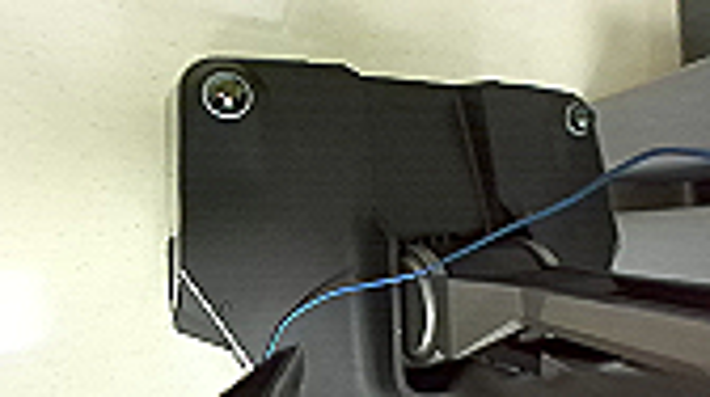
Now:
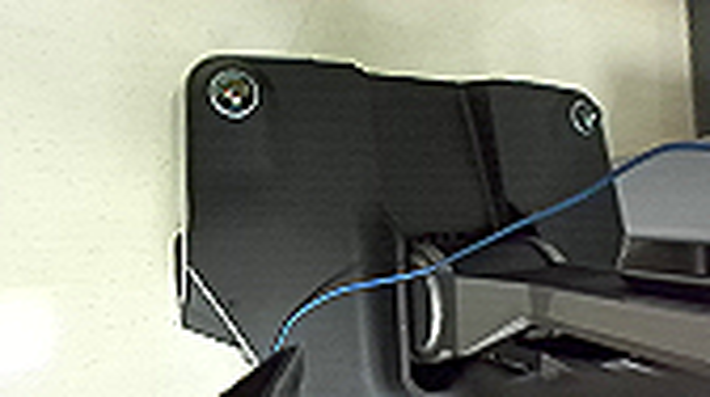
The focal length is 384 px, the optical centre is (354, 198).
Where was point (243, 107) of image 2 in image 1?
[234, 110]
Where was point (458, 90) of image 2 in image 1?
[453, 93]
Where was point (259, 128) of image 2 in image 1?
[252, 132]
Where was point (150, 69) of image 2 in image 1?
[143, 69]
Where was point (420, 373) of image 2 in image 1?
[413, 378]
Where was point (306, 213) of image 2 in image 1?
[299, 217]
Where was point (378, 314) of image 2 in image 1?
[371, 318]
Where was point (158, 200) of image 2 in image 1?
[151, 201]
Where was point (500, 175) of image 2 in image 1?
[494, 178]
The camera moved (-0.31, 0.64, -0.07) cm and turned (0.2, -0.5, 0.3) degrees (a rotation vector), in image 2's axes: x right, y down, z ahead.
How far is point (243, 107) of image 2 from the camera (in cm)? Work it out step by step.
Match in image 1: (234, 110)
Lens distortion: small
With the camera's turn undone = (234, 110) rotated by (-0.2, 0.5, -0.3) degrees = (237, 112)
Disparity in x = 237 - 243 = -6 px, too small to triangulate
Estimated depth ≈ 43.3 cm
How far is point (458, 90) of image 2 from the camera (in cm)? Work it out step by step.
Match in image 1: (453, 93)
Lens distortion: small
With the camera's turn undone = (453, 93) rotated by (-0.2, 0.5, -0.3) degrees = (456, 94)
Disparity in y = 94 - 90 = 4 px, too small to triangulate
Estimated depth ≈ 60.0 cm
